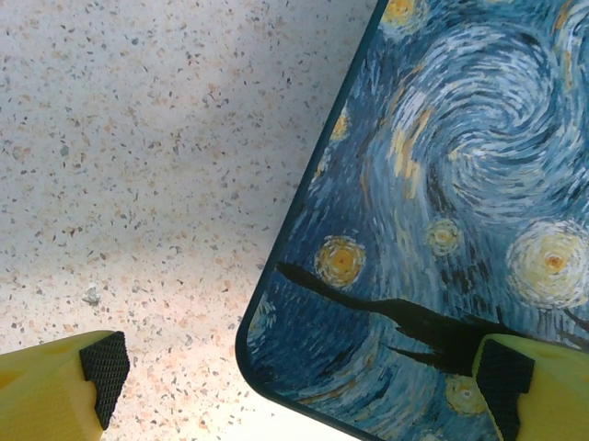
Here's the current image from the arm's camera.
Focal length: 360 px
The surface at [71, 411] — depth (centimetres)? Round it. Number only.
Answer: 7
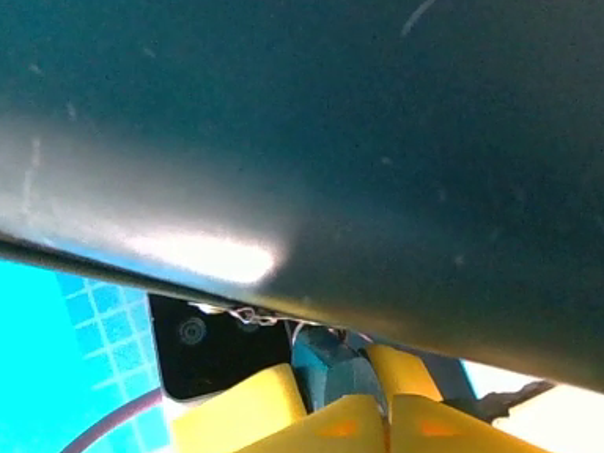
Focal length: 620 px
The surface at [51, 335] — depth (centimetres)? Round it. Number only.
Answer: 77
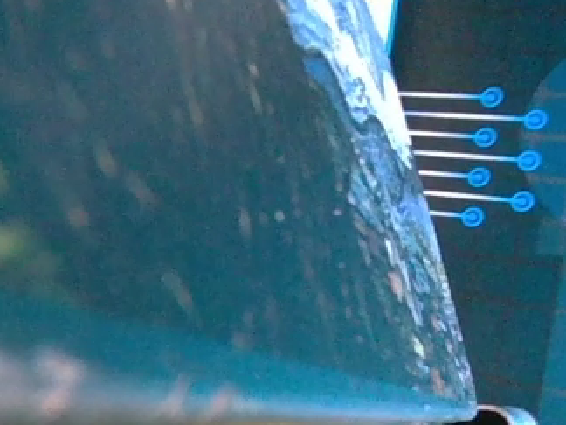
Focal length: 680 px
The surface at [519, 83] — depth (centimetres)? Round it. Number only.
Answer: 67
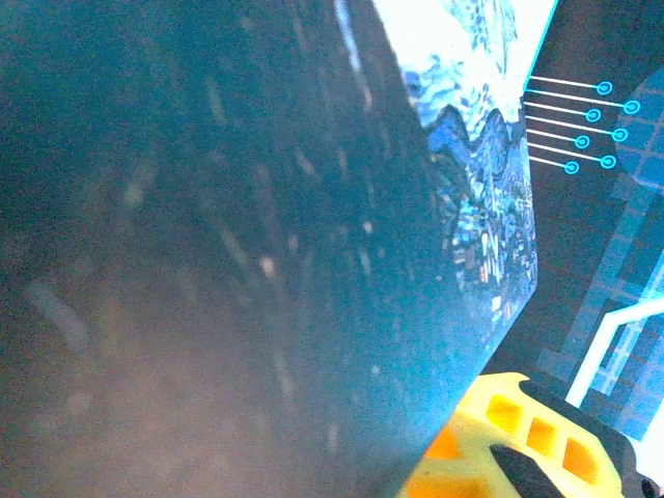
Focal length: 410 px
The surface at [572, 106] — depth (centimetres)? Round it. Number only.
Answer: 57
